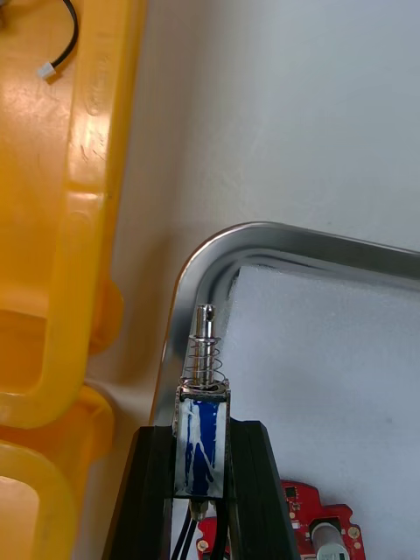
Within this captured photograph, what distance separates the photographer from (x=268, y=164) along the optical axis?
6.89 inches

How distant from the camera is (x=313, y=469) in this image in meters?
0.19

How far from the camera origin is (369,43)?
0.539 feet

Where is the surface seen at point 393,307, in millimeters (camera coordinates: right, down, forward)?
(99, 19, 177)

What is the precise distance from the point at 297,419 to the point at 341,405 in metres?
0.03

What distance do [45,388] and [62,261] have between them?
48mm

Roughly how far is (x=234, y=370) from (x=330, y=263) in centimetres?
7.8

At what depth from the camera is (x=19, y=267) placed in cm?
19.1

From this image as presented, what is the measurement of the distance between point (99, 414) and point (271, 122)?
181 millimetres

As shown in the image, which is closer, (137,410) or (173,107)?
(173,107)

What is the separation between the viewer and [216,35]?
169 mm

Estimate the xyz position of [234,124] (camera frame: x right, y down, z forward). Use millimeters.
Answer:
(16, -75, 174)

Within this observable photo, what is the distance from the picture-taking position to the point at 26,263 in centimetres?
19.1

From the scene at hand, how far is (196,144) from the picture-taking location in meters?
0.18

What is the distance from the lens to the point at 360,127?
0.17 metres

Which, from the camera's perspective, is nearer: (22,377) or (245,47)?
(22,377)

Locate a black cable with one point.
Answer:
[74,37]

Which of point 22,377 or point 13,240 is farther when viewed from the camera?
point 13,240
